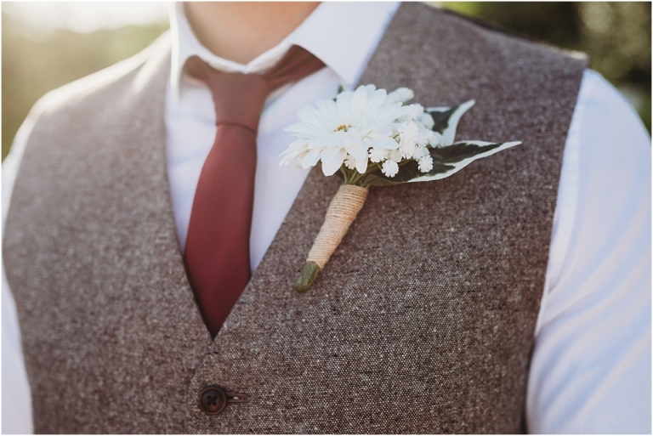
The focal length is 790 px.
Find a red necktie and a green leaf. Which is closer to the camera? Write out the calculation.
Red necktie: at (230, 184), depth ≈ 60.7 cm
Green leaf: at (440, 163), depth ≈ 53.9 cm
Compare the depths: 53.9 < 60.7
Closer: green leaf
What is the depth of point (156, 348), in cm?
58.9
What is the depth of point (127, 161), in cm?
64.9
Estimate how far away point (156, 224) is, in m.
0.611
